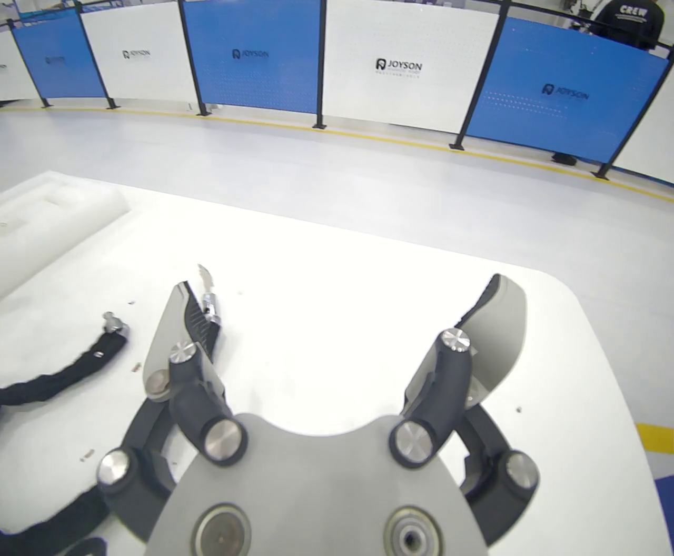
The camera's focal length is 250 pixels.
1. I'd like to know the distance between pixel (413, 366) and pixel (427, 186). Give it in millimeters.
I get 1922 mm.
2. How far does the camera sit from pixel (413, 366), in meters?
0.274 m from the camera.
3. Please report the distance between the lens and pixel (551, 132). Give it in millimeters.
Approximately 2182 mm.
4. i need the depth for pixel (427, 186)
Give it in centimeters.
Somewhere near 191.1 cm.
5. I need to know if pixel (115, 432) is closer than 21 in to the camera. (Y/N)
Y
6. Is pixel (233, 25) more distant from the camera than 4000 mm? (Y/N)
N
